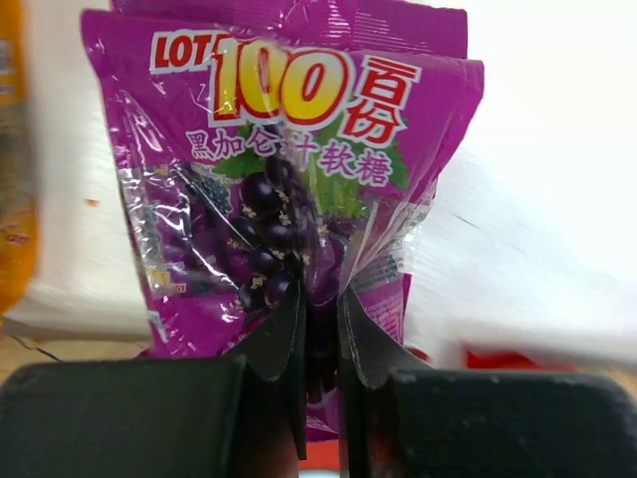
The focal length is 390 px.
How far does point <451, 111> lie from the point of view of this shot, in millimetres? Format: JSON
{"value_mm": 122}

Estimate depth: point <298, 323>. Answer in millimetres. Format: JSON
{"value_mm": 101}

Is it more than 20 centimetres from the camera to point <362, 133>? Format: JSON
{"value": false}

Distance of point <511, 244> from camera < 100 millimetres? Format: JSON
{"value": false}

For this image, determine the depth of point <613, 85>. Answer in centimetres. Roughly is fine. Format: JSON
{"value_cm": 18}

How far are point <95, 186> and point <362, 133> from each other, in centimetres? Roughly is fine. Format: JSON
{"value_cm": 15}

